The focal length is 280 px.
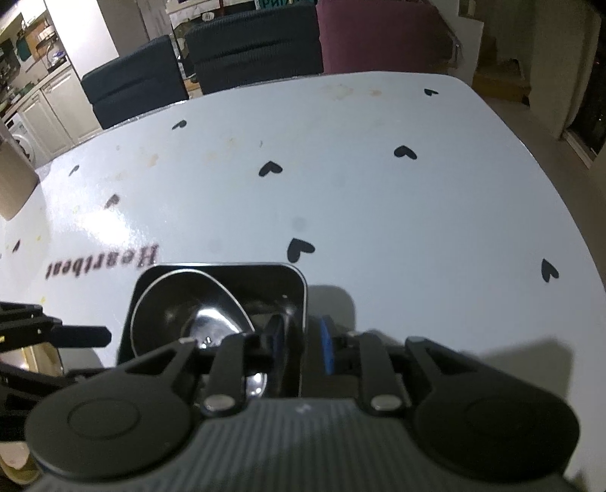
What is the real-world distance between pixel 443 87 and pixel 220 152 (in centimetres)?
39.7

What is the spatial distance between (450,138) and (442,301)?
23.2 centimetres

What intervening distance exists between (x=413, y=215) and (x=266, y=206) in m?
0.15

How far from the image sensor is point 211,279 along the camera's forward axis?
0.18 metres

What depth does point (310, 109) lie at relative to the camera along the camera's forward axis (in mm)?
370

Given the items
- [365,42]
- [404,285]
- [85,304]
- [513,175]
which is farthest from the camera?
[365,42]

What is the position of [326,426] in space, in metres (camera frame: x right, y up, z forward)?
(0.004, -0.033, 0.048)

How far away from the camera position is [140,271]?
0.26 m

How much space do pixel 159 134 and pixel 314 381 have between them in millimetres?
443

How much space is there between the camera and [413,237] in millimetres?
243

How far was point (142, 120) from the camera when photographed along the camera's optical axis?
0.44 meters

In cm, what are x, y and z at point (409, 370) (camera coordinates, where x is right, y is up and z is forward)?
(3.3, -3.5, 7.9)

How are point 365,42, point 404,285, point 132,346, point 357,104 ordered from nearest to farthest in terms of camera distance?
1. point 132,346
2. point 404,285
3. point 357,104
4. point 365,42

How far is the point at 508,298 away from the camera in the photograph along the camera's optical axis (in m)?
0.20

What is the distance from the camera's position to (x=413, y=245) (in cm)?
23.9

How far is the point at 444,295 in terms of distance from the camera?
0.694 ft

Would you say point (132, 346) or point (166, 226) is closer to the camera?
point (132, 346)

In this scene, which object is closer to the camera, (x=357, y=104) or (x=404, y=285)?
(x=404, y=285)

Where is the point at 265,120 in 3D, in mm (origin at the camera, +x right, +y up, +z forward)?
(-54, 196, 365)

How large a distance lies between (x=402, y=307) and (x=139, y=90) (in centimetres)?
96.7

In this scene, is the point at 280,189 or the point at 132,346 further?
the point at 280,189

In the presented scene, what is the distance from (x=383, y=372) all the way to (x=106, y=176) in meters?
0.48

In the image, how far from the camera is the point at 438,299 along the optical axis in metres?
0.21
